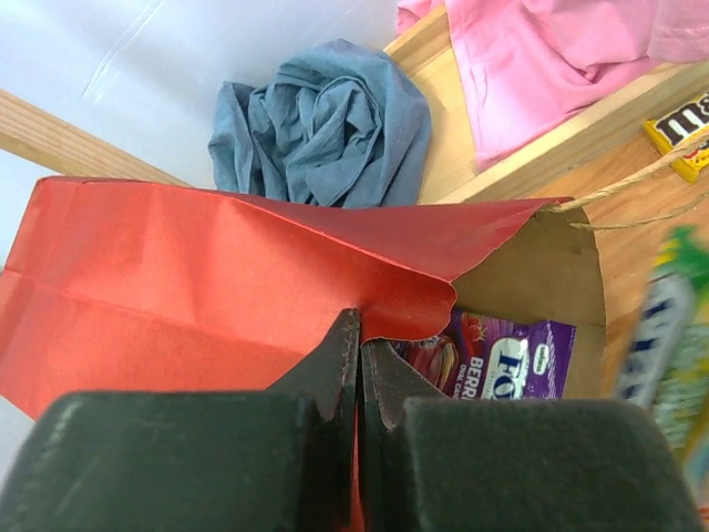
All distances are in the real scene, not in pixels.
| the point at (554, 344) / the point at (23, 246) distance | 360 mm |
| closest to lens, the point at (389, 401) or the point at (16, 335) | the point at (389, 401) |
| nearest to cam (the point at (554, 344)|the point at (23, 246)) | the point at (23, 246) |
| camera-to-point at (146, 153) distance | 558 mm |
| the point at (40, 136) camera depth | 338 mm |
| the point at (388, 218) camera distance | 173 mm |
